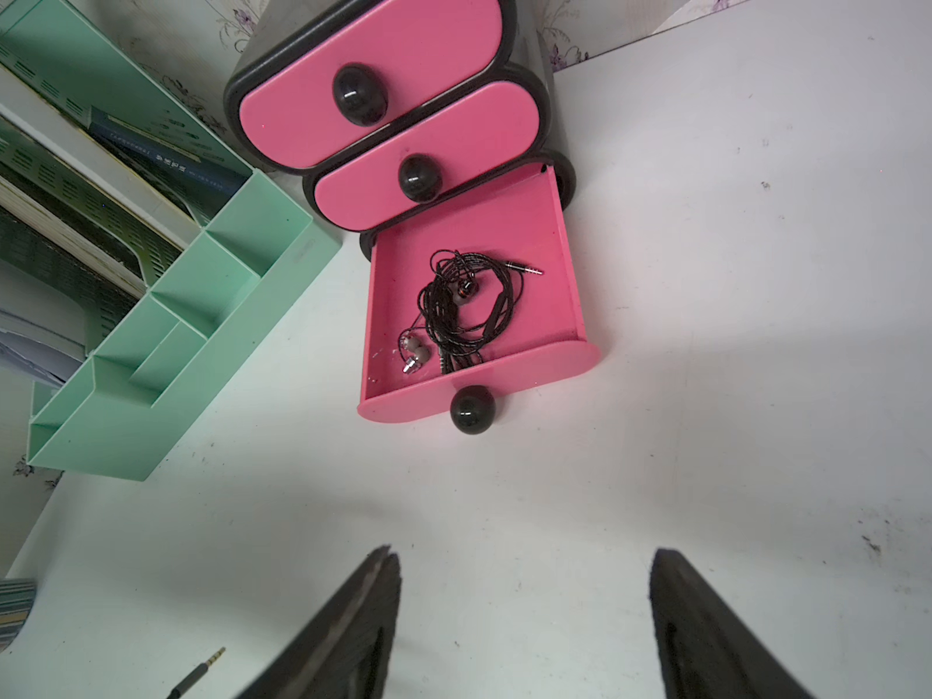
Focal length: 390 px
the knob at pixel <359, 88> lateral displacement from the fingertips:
Left: 3.6 inches
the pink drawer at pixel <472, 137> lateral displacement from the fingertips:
Left: 1.3 inches
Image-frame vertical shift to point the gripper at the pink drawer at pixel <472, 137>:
Up
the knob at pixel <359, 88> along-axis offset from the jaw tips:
7.7 inches
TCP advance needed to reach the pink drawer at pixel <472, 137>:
9.4 inches
